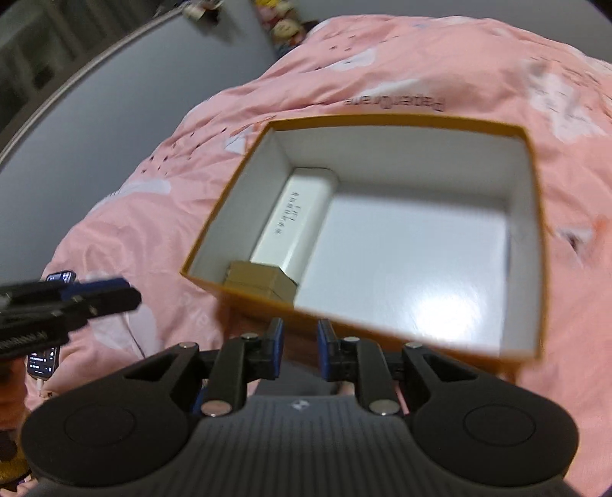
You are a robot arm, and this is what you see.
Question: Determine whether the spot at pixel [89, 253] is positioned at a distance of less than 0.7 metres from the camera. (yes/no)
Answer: Yes.

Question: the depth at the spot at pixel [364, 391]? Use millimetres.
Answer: 64 millimetres.

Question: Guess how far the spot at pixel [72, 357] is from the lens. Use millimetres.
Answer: 241 millimetres.

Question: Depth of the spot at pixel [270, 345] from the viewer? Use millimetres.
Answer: 98 millimetres.

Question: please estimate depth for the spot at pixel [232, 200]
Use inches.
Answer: 12.0 inches.

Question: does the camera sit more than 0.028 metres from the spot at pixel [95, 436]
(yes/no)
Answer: Yes.

